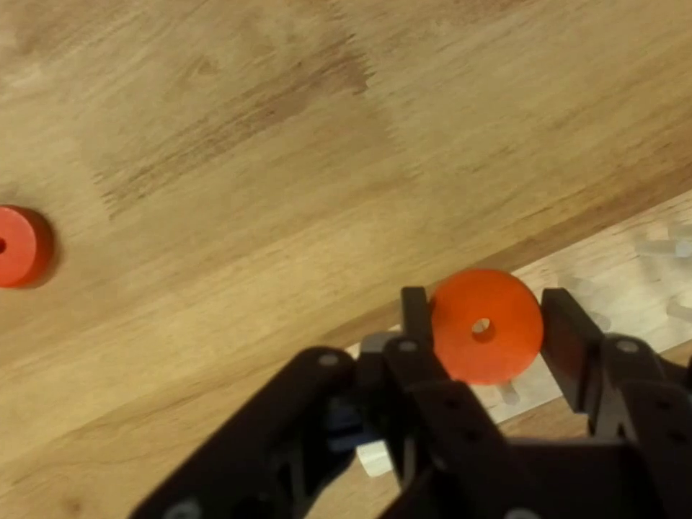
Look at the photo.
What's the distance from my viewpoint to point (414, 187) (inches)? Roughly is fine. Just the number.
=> 9
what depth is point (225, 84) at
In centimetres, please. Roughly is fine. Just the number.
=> 24
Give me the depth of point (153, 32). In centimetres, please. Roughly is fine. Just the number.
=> 25
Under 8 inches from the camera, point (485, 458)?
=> yes
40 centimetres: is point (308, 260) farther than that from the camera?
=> no
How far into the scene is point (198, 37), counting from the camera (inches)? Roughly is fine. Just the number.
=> 10
